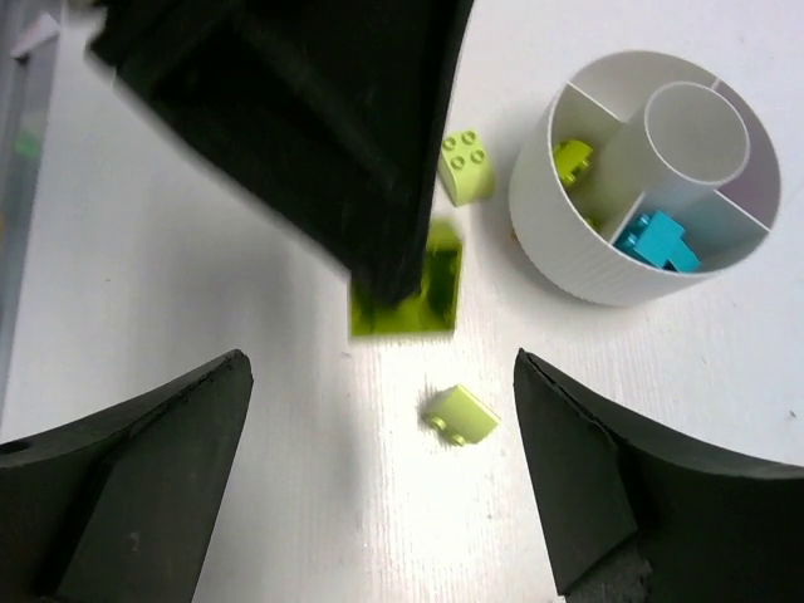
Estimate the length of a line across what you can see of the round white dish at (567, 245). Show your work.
Physical span ~ 16.1 cm
Edges: (557, 285), (729, 87)
Apparent span = sqrt((729 - 557)**2 + (285 - 87)**2) = 262 px
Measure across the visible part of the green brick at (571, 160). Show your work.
Physical span ~ 2.5 cm
Edges: (557, 146), (584, 173)
Apparent span = sqrt((584 - 557)**2 + (173 - 146)**2) = 38 px
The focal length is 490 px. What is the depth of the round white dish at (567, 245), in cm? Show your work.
Depth = focal length * physical span / apparent span = 490 * 16.1 / 262 = 30.1 cm
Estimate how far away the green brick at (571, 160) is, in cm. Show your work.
Depth = focal length * physical span / apparent span = 490 * 2.5 / 38 = 32.2 cm
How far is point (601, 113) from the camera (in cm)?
29.0
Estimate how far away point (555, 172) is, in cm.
27.0
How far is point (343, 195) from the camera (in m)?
0.111
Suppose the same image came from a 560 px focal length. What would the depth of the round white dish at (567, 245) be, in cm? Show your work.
Depth = focal length * physical span / apparent span = 560 * 16.1 / 262 = 34.4 cm
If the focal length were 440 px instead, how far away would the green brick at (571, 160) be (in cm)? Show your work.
Depth = focal length * physical span / apparent span = 440 * 2.5 / 38 = 28.9 cm
